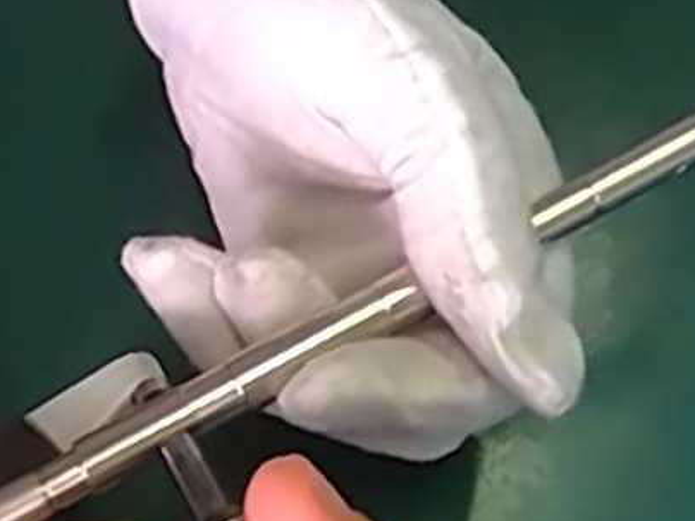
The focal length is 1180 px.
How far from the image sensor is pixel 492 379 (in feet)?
0.63

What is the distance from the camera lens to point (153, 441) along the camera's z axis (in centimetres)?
18.8

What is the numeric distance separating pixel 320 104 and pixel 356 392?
52 mm

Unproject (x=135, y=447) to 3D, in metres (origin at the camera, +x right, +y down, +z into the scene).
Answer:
(-0.034, 0.030, 0.187)

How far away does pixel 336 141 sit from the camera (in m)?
0.21

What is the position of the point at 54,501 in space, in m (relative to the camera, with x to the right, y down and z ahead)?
(-0.046, 0.038, 0.185)

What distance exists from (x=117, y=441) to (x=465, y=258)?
6.2 cm

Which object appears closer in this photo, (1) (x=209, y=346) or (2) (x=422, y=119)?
(2) (x=422, y=119)

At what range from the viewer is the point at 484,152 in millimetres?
188

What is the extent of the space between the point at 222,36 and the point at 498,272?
0.07 metres

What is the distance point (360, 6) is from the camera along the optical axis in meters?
0.20

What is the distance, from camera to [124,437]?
0.615ft

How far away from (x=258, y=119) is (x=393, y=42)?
0.04 metres

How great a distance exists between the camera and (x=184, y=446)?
0.607 feet

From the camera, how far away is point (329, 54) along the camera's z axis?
0.20m

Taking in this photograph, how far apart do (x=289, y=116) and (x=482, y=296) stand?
5.1 cm

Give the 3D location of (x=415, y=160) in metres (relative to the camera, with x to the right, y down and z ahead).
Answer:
(0.011, -0.016, 0.190)

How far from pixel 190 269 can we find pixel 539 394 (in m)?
0.06

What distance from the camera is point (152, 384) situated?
0.20 m
